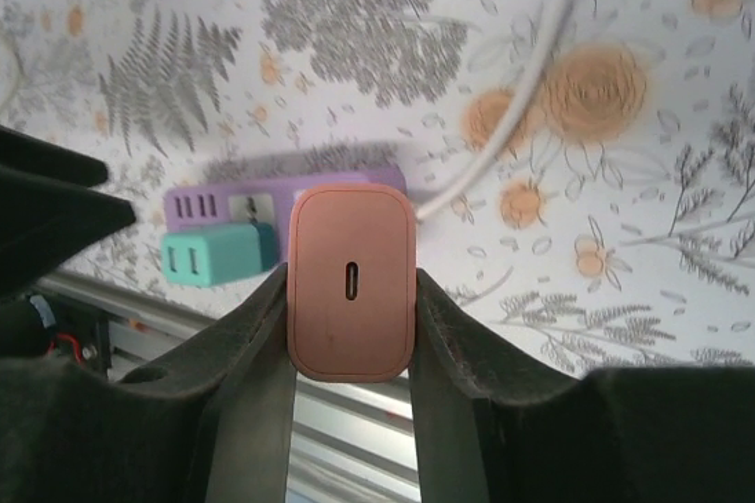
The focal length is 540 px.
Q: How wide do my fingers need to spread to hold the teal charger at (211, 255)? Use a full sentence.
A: The teal charger at (211, 255) has a width of 2.9 centimeters.
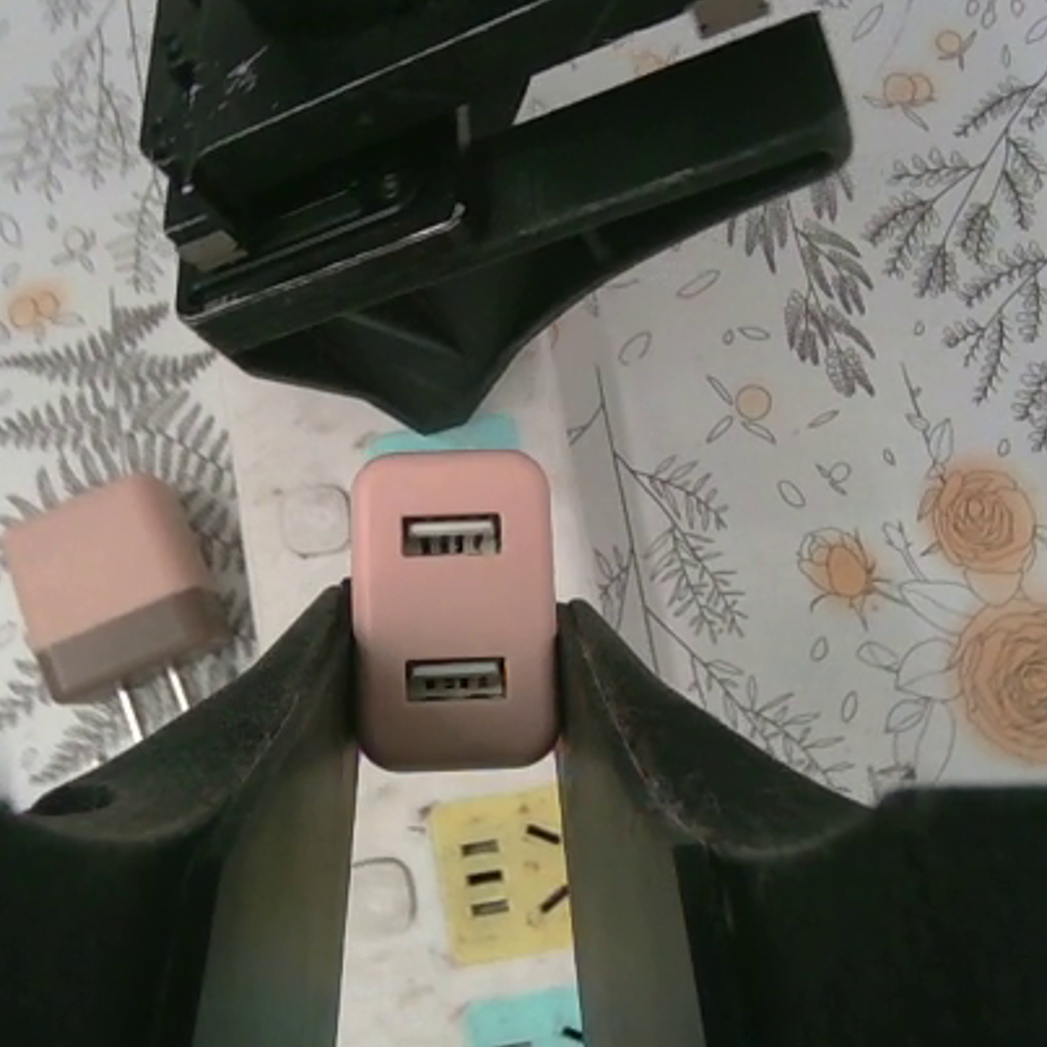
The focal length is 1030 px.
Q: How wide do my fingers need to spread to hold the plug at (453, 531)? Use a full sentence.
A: The plug at (453, 531) has a width of 2.5 centimeters.
